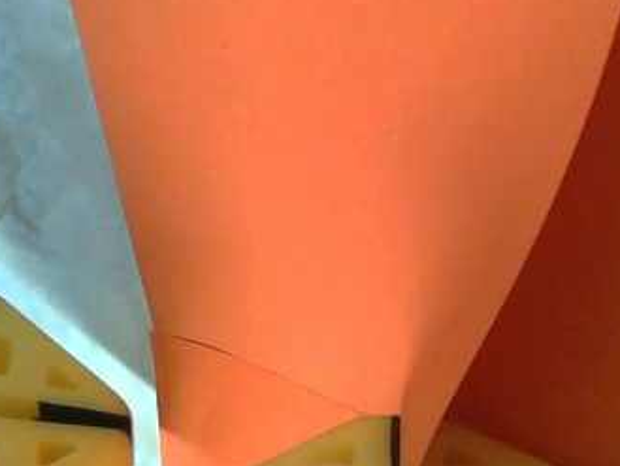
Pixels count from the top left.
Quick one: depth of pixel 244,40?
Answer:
4.2 in
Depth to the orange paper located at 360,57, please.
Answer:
3.5 in
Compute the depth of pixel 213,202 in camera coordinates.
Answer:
4.8 in
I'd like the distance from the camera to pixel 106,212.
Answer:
6.1 in
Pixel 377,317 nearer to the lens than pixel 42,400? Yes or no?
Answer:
yes
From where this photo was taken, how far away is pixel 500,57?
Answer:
2.9 in
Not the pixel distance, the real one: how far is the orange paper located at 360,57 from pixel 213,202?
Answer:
1.7 in
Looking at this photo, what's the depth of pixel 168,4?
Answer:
4.6 in
